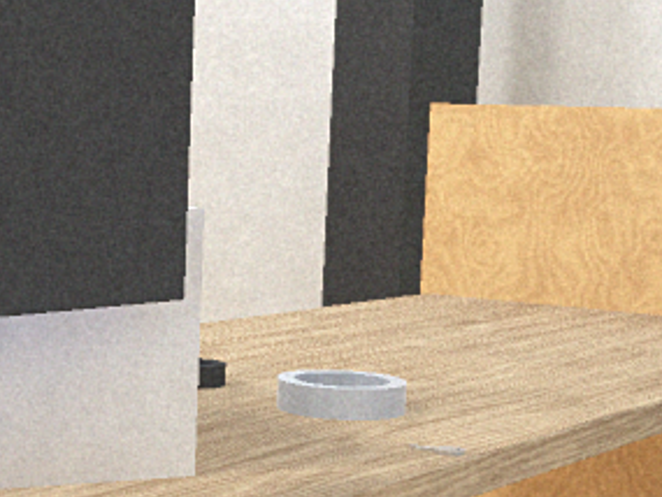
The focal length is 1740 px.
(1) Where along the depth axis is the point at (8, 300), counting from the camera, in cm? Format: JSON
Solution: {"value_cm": 91}
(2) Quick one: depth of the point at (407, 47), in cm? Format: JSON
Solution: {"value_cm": 287}
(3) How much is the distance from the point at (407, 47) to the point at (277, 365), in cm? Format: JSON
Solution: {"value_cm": 133}
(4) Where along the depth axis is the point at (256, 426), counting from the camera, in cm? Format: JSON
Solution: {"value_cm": 129}
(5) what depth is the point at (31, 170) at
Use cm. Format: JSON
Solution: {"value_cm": 92}
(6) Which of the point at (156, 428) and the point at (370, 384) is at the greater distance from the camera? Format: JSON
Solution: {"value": "point at (370, 384)"}
